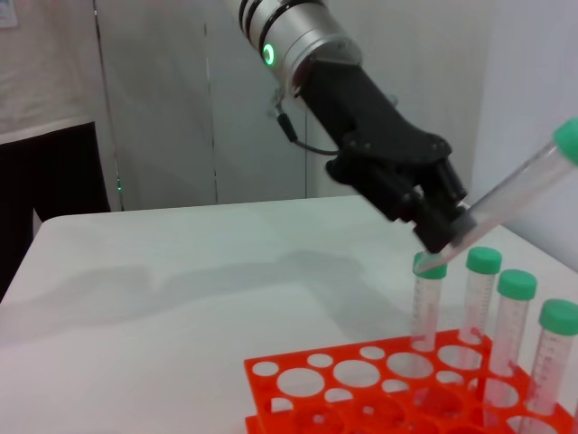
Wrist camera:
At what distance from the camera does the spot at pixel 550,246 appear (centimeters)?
The depth is 69.4 cm.

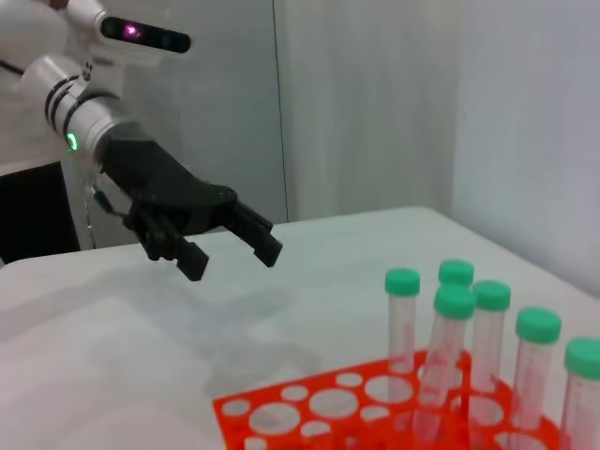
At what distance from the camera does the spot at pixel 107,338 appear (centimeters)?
The depth is 54.6 cm.

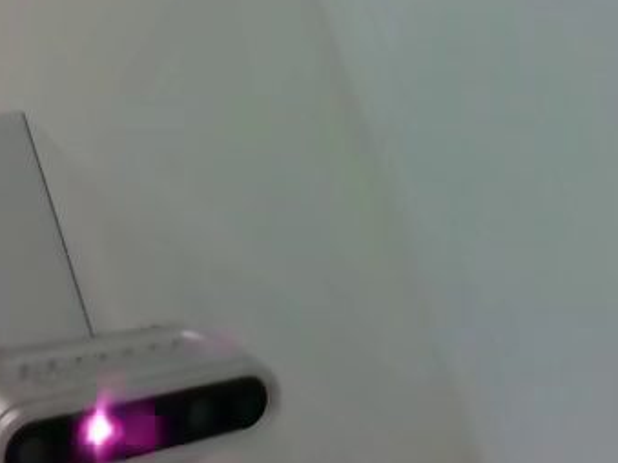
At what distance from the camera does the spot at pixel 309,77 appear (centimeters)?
The depth is 89.3 cm.

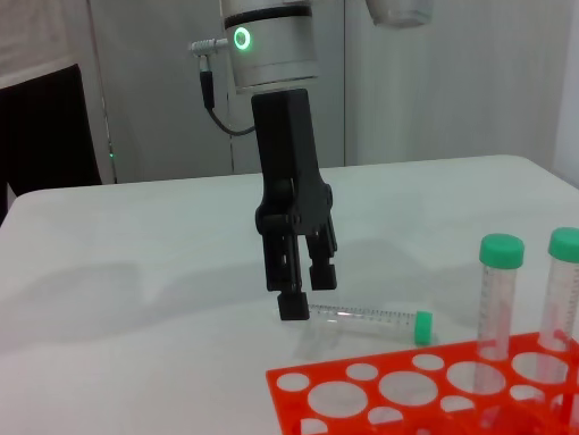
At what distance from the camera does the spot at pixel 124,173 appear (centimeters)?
The depth is 195.0 cm.

